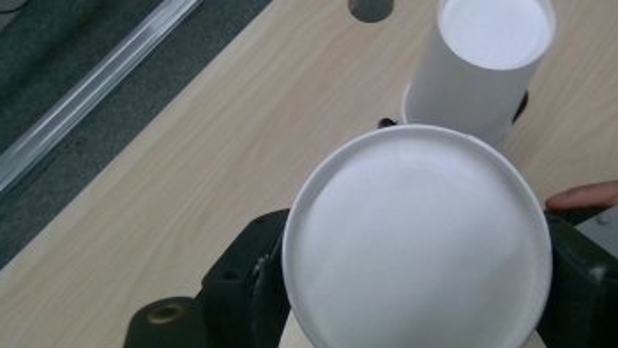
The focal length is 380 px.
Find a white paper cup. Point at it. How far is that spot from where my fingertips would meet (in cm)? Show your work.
Where the fingertips would meet: pixel (402, 234), depth: about 11.2 cm
White paper cup: pixel (489, 34), depth: about 17.6 cm
Ahead = object depth - fingertip depth = 17.6 - 11.2 = 6.4 cm
Right of the fingertips: about 4.7 cm
Down from the fingertips: about -8.9 cm
Distance = sqrt(ahead^2 + right^2 + down^2) = sqrt(6.4^2 + 4.7^2 + (-8.9)^2) = 11.9 cm
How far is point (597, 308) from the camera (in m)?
0.07
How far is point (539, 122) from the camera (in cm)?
37.4
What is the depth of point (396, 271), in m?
0.09
